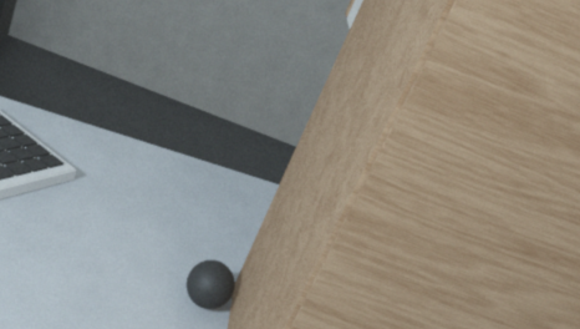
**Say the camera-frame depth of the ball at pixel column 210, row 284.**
Approximately 56.3 cm.

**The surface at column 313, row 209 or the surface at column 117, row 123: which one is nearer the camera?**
The surface at column 313, row 209.

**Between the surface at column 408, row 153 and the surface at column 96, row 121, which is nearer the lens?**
The surface at column 408, row 153.

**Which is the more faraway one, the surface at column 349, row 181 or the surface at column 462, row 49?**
The surface at column 349, row 181.

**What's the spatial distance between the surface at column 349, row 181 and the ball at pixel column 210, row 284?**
Approximately 23.8 cm.

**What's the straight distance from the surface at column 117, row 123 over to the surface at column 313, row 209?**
Approximately 250.4 cm.

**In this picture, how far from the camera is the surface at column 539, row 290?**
Approximately 36.3 cm.

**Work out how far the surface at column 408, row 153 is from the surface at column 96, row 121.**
Approximately 256.7 cm.

